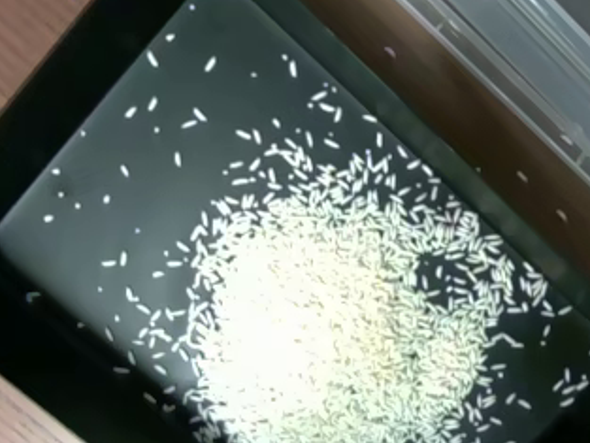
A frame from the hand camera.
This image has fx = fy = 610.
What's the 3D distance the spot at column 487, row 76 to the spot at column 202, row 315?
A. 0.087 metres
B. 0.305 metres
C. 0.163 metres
C.
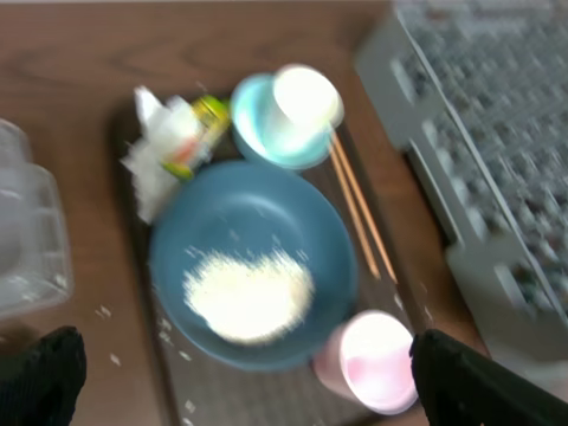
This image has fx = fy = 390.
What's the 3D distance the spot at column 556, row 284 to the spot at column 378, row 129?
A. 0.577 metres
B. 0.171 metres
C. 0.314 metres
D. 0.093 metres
C.
